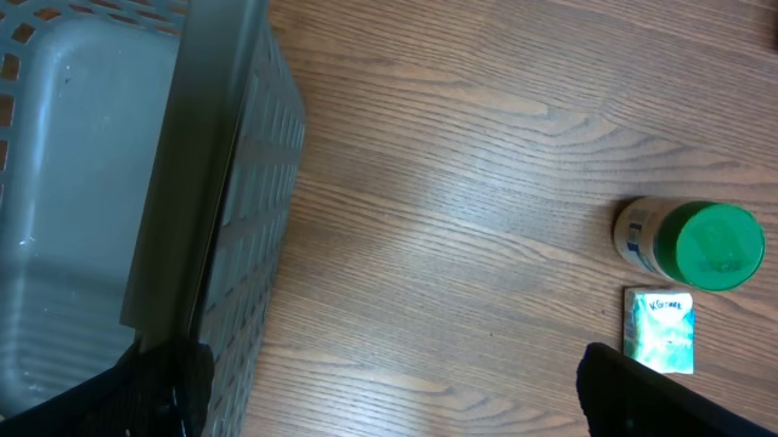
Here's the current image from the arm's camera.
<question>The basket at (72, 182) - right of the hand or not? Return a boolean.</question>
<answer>false</answer>
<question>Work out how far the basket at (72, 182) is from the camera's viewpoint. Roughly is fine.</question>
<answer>36 centimeters</answer>
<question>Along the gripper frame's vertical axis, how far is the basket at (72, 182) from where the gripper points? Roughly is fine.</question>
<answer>down: 5 centimeters</answer>
